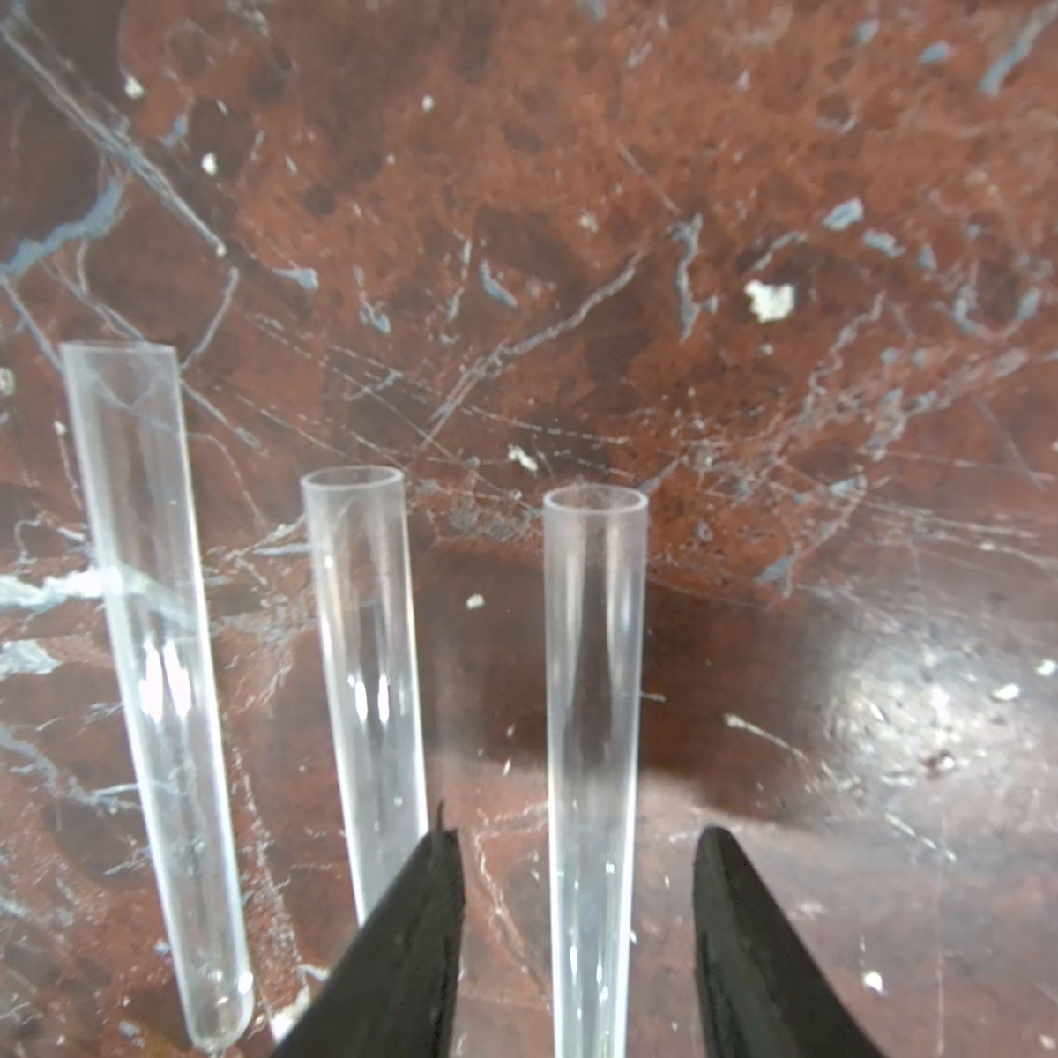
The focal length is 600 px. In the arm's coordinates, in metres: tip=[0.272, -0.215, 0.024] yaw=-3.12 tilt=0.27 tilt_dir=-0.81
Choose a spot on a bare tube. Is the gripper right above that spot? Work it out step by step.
Bare tube: at (594, 660)
Spot straight below the gripper: (590, 795)
Error right in the image ≈ 0.002 m
Error up in the image ≈ 0.026 m
Image right, in the arm's axes = (cos(yaw), sin(yaw)) = (cos(-3.12), sin(-3.12)) = (-1.000, -0.022)
Image up, in the arm's axes = (-sin(yaw), cos(yaw)) = (0.022, -1.000)
Move = error right × image right + error up × image up = 0.002 × (-1.000, -0.022) + 0.026 × (0.022, -1.000) = (-0.001, -0.026) m
New position = tip + move = (0.272, -0.215) + (-0.001, -0.026) = (0.271, -0.241) m
Length of the move = √((-0.001)² + (-0.026)²) = 0.026 m
Lined up (within 0.02 m)? 0.026 ≥ 0.02, so no
